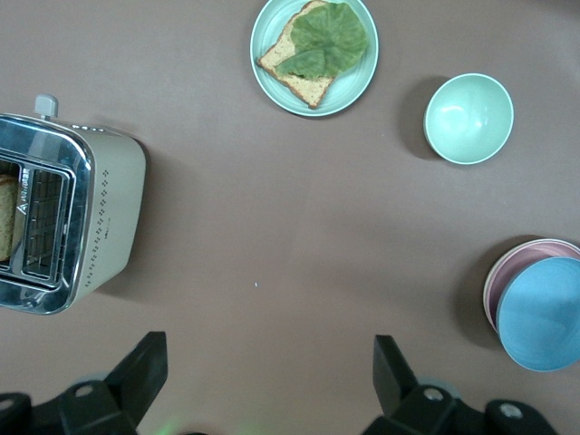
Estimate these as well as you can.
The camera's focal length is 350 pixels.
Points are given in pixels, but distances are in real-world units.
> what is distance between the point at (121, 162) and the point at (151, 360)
43.4 cm
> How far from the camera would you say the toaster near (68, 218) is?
43.7 cm
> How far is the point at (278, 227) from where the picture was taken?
61.7 cm
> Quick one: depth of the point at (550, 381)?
66.6 cm
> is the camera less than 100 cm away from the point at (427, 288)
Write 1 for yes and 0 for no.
1
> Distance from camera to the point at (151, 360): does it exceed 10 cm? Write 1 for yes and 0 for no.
1
